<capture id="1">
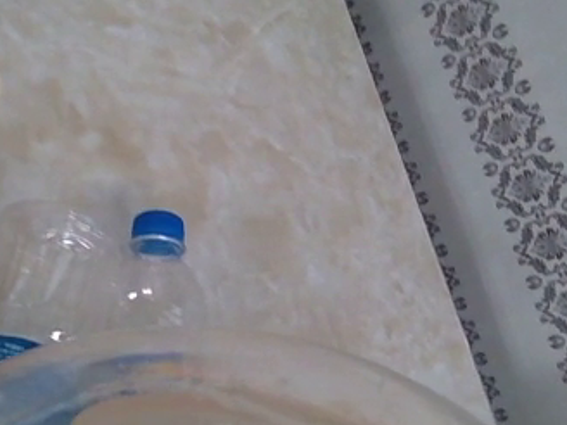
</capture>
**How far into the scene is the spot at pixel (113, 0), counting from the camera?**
about 0.471 meters

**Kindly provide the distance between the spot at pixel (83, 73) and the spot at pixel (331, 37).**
about 0.306 meters

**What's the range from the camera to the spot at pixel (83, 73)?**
about 0.428 meters

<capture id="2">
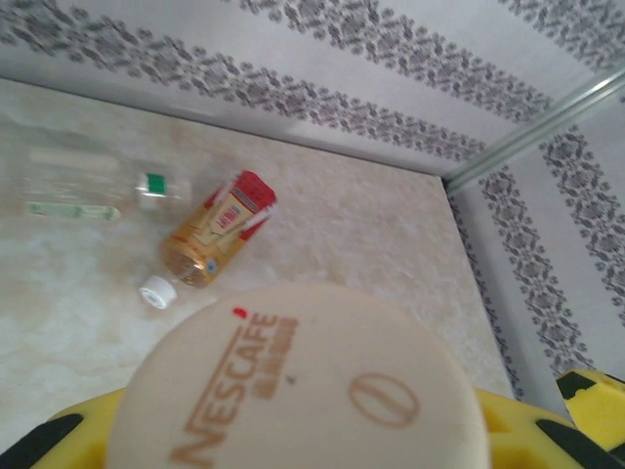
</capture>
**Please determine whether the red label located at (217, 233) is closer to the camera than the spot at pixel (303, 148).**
yes

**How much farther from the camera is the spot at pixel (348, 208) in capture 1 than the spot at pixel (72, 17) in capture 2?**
0.209 meters

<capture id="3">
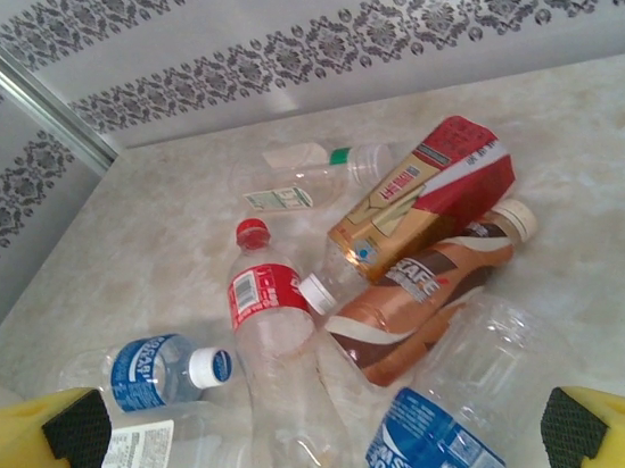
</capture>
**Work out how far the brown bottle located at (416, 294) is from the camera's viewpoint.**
about 0.278 meters

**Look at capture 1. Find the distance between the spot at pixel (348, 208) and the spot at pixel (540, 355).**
about 0.261 meters

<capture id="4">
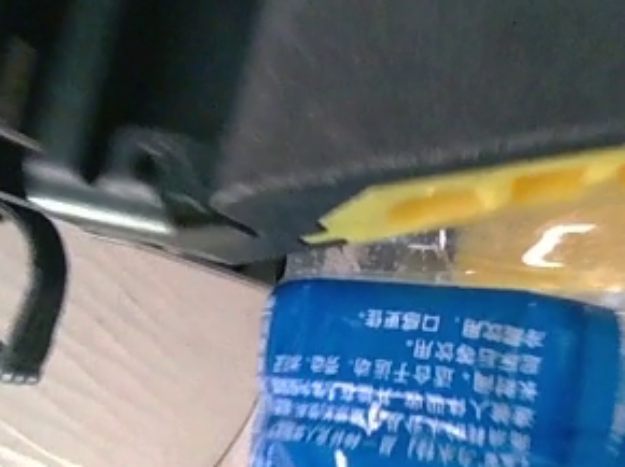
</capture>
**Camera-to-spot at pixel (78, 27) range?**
about 0.089 meters

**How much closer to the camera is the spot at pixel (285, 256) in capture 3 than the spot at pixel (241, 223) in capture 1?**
0.105 meters

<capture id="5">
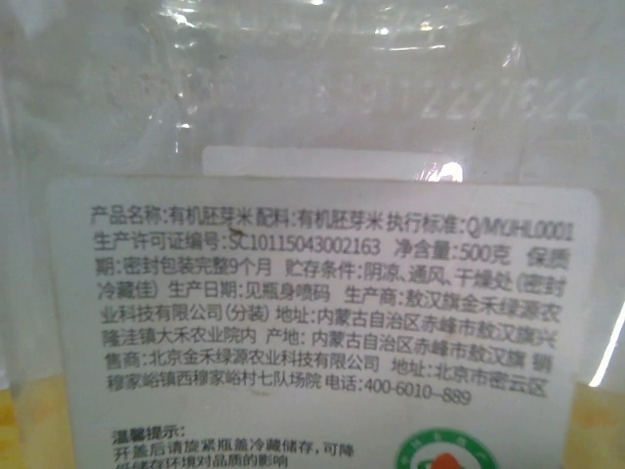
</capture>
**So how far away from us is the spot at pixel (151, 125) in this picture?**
about 0.177 meters

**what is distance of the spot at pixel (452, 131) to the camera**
about 0.174 meters

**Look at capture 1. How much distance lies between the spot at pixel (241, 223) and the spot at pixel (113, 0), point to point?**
about 0.179 meters

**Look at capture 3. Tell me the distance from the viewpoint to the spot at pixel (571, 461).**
about 0.083 meters

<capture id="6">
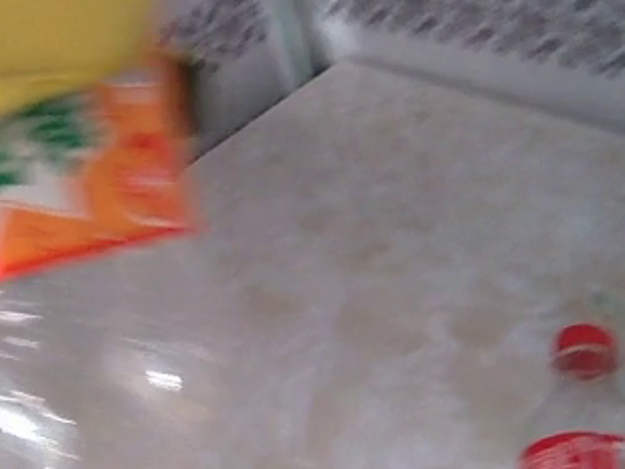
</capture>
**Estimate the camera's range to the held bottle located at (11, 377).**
about 0.117 meters

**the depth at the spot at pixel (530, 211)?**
about 0.569 meters

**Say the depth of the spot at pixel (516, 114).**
about 0.664 meters

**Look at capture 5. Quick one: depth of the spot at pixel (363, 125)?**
about 0.175 meters

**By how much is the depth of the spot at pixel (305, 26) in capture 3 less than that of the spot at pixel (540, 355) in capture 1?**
0.202 meters

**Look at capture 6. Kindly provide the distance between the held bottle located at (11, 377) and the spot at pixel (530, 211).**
about 0.493 meters

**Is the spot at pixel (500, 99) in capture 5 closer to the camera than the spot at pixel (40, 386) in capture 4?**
yes

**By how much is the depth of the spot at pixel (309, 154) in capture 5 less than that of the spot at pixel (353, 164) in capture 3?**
0.224 meters

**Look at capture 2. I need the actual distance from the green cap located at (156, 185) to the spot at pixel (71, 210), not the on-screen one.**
about 0.082 meters

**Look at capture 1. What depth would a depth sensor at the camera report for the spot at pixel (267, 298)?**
about 0.475 meters

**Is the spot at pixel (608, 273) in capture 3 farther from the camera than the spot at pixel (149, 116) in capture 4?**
yes

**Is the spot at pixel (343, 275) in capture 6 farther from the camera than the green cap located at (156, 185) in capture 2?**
yes

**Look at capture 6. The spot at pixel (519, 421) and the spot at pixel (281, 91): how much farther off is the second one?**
about 0.428 meters

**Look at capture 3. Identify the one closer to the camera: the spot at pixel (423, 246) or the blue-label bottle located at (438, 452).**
the blue-label bottle located at (438, 452)

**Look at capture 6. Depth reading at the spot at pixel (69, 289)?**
about 0.117 meters

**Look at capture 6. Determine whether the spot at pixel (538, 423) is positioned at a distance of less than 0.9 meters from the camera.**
yes

